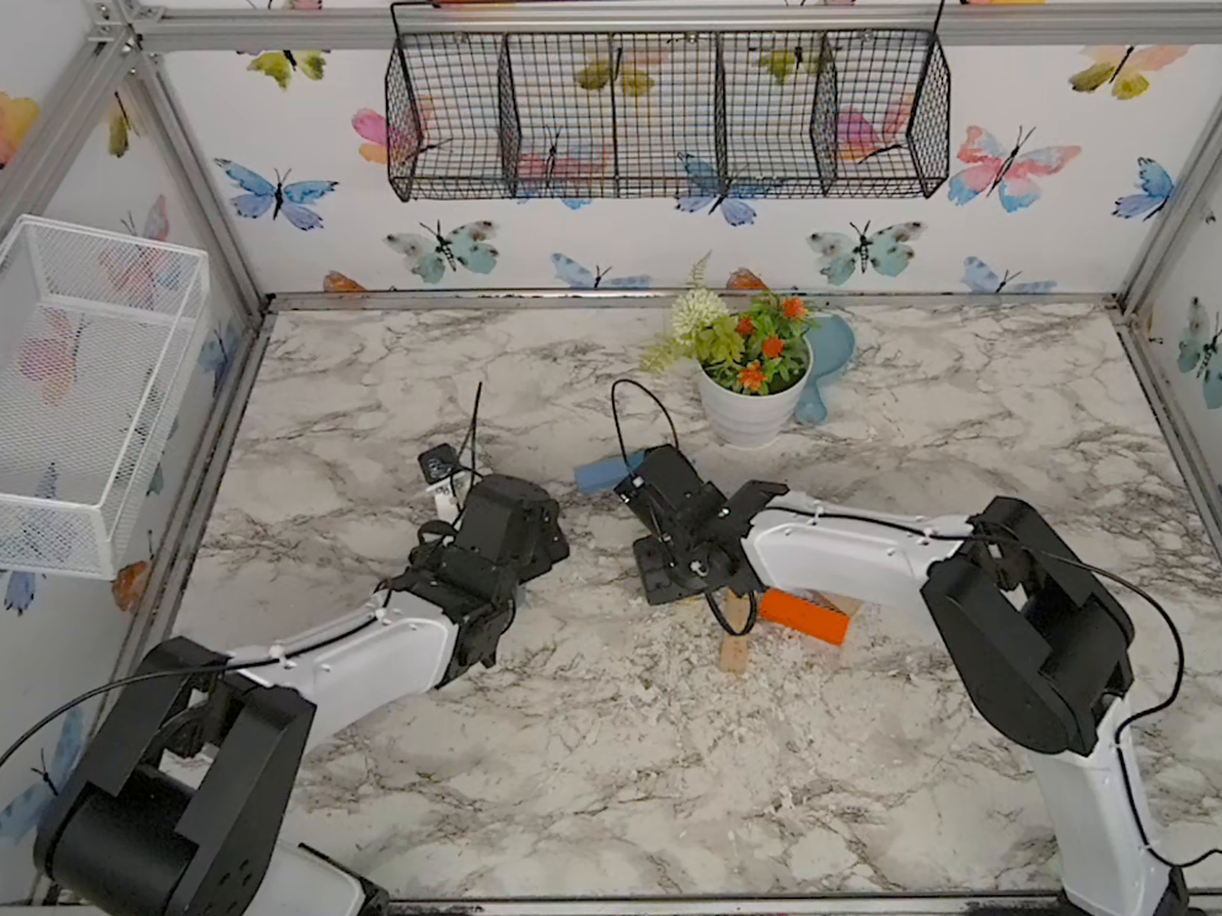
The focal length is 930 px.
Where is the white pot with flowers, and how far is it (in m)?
(755, 355), 0.991 m
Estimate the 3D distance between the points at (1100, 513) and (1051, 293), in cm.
37.0
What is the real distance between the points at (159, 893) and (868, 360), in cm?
94.2
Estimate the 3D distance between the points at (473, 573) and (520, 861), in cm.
28.6
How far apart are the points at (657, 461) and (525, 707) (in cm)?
30.1
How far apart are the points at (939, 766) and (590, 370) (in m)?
0.593
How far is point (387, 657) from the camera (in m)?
0.576
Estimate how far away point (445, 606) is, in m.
0.651
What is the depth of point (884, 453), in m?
1.088
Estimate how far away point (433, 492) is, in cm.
82.0
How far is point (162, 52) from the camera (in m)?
0.980
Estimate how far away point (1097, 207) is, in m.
1.170
